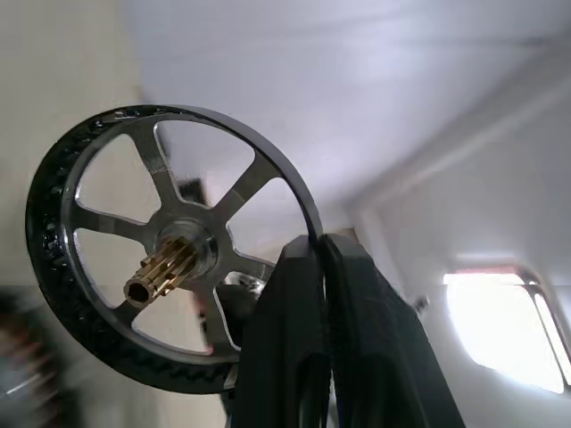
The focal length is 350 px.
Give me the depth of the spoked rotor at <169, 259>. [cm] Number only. 10.3
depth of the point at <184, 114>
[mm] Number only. 99
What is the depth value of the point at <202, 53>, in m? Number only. 0.907
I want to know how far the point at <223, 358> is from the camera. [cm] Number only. 12.5
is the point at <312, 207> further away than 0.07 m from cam yep
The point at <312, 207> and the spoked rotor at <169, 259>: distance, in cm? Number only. 4.5
